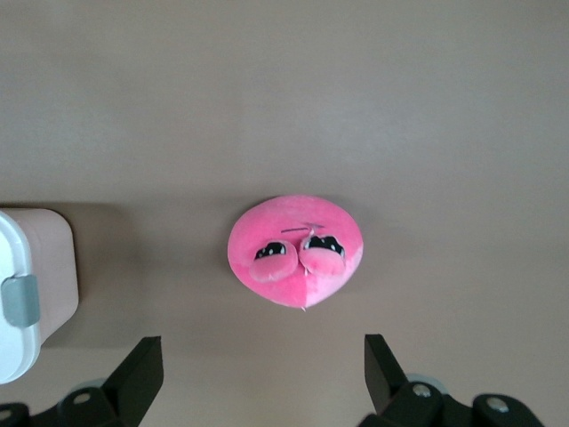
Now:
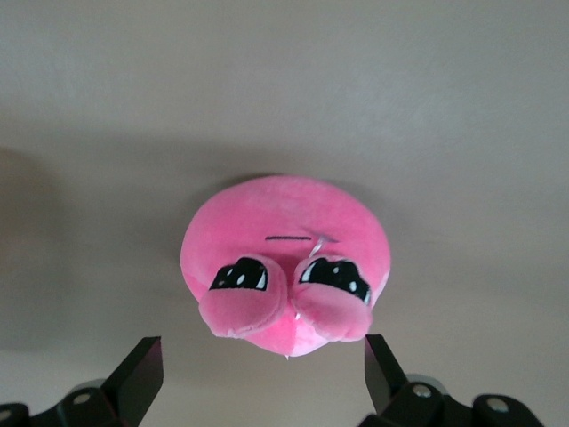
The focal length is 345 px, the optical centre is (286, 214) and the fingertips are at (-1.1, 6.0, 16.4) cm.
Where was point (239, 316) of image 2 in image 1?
[272, 267]
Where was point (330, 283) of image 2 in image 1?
[320, 246]
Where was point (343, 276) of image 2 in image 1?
[327, 243]
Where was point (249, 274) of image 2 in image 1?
[274, 248]
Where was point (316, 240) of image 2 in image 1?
[310, 228]
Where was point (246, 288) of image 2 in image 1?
[274, 254]
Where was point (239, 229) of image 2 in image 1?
[264, 228]
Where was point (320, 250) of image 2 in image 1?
[314, 233]
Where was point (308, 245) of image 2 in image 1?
[307, 231]
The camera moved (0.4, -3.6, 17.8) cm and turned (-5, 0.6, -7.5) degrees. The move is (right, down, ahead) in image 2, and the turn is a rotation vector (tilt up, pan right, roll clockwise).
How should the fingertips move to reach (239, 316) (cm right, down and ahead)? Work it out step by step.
Match in image 1: (272, 267)
Lens distortion: small
Corrected for the turn = (272, 267) rotated by (5, -0.6, 7.5) degrees = (264, 234)
Disparity in y = 234 - 316 = -82 px
Pixels from centre = 234 - 214 = 20 px
Depth = (focal length * move down - pixels from centre * move ahead) / disparity = (345 * (-3.6) - 20 * 17.8) / (-82) = (-1242 - 356) / (-82) = -1598 / (-82) = 19.5 cm
Right of the camera = (x - centre x) * depth / focal length = (239 - 286) * 19.5 / 345 = -2.7 cm
Down from the camera = (y - centre y) * depth / focal length = (316 - 214) * 19.5 / 345 = 5.8 cm
From the fingertips = (right, down, depth) - fingertips = (-2.7, 5.8, 19.5) - (-1.1, 6.0, 16.4) = (-1.6, -0.2, 3.1) cm
If I closed now, would that point be between the fingertips? no
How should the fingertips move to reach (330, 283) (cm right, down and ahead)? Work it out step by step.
Match in image 1: (320, 246)
Lens distortion: small
Corrected for the turn = (320, 246) rotated by (5, -0.6, 7.5) degrees = (314, 220)
Disparity in y = 220 - 283 = -63 px
Pixels from centre = 220 - 214 = 6 px
Depth = (focal length * move down - pixels from centre * move ahead) / disparity = (345 * (-3.6) - 6 * 17.8) / (-63) = (-1242 - 106.8) / (-63) = -1348.8 / (-63) = 21.4 cm
Right of the camera = (x - centre x) * depth / focal length = (330 - 286) * 21.4 / 345 = 2.7 cm
Down from the camera = (y - centre y) * depth / focal length = (283 - 214) * 21.4 / 345 = 4.3 cm
From the fingertips = (right, down, depth) - fingertips = (2.7, 4.3, 21.4) - (-1.1, 6.0, 16.4) = (3.8, -1.7, 5.0) cm
If I closed now, would that point be between the fingertips? no
